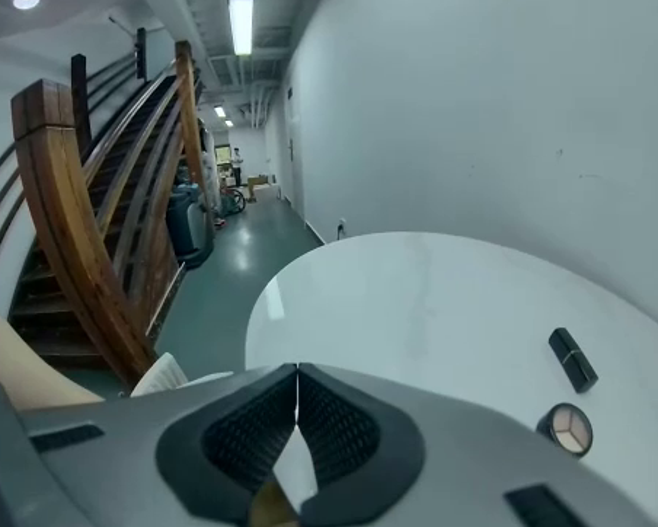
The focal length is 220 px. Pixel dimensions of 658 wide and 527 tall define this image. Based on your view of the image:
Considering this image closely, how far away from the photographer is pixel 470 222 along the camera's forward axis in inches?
24.44

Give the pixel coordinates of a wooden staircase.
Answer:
(83,213)

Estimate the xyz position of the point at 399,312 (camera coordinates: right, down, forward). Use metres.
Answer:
(0.090, 0.062, 0.276)

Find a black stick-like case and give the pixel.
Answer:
(574, 358)

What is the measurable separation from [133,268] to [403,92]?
1.680m

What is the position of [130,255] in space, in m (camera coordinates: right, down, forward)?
(-1.203, -0.035, 1.025)

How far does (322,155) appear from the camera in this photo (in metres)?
1.807

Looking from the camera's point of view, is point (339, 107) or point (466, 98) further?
point (339, 107)

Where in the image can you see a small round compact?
(564,427)

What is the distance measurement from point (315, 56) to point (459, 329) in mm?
2321

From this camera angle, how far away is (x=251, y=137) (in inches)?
155.18

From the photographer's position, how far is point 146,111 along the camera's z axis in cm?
189.0

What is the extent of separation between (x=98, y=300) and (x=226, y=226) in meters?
2.673

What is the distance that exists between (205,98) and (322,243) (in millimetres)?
3610

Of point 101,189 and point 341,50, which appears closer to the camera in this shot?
point 341,50

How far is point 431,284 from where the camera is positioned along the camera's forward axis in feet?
1.065

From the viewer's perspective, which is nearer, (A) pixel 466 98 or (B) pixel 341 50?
(A) pixel 466 98

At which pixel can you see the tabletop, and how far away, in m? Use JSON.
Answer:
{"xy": [440, 300], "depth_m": 0.294}

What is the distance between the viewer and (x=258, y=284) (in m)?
1.731

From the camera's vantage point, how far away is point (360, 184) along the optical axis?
1.280 metres

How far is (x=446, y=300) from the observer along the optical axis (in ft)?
0.962
